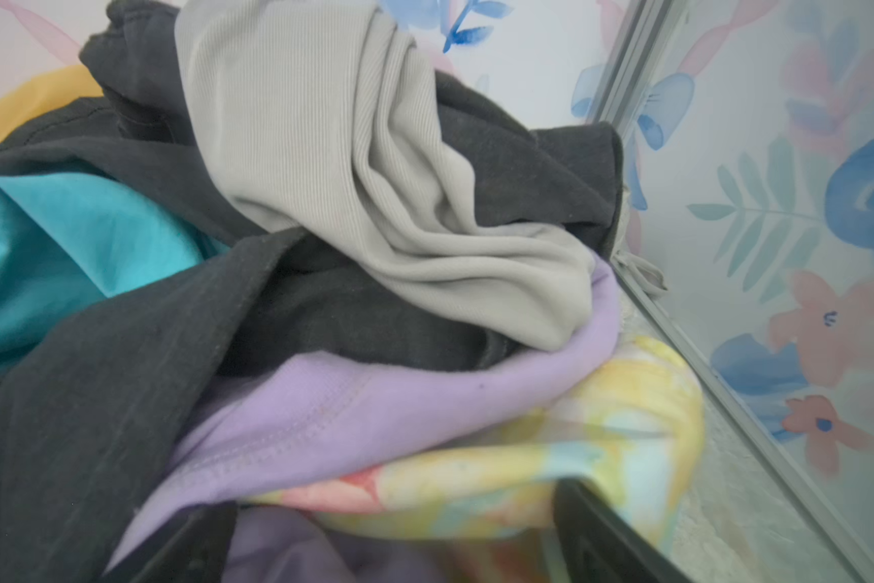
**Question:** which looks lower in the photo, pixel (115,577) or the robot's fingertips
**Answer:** pixel (115,577)

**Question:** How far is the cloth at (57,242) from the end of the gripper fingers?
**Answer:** about 14.9 cm

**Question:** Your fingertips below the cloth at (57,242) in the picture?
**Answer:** yes

